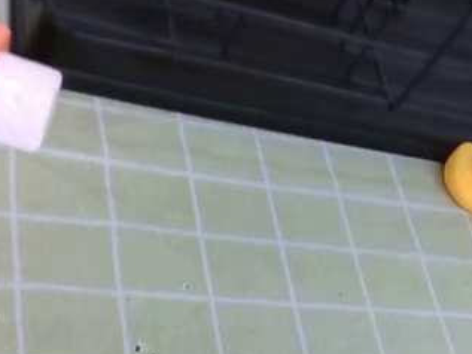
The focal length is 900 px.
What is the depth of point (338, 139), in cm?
56.0
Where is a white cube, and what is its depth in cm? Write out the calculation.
Pixel: (20, 87)
Endpoints: (2, 143), (29, 62)
Size in the image = sqrt((29 - 2)**2 + (143 - 62)**2) = 85 px
Physical size ~ 4.2 cm
Distance = focal length * physical size / size in the image = 900 * 4.2 / 85 = 44.5 cm
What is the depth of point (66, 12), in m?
0.47
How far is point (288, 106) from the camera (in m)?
0.53
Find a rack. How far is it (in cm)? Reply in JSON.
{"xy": [401, 34], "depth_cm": 64.0}
